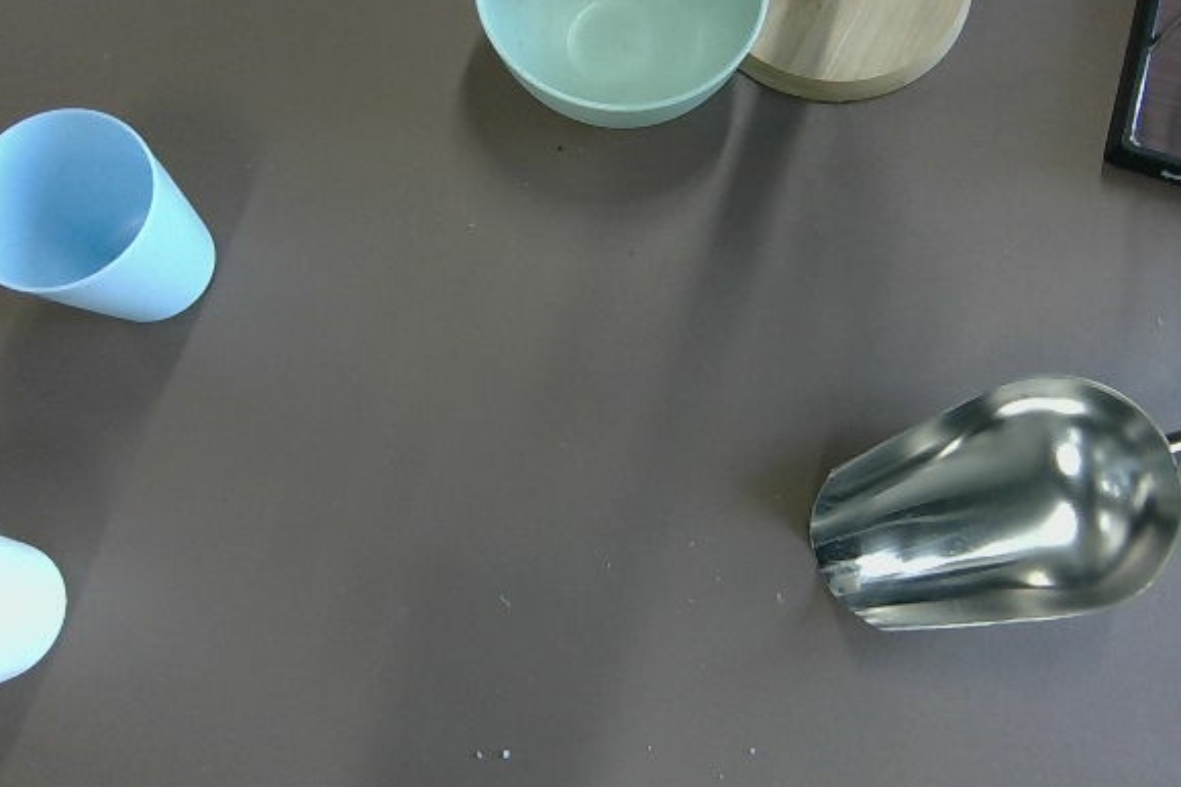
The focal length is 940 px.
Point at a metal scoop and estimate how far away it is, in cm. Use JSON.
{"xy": [1031, 504], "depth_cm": 39.6}
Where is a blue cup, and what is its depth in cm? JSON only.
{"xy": [96, 231], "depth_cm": 43.5}
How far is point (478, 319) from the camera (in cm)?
44.3
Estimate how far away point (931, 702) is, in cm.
40.2
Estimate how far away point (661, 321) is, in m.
0.45
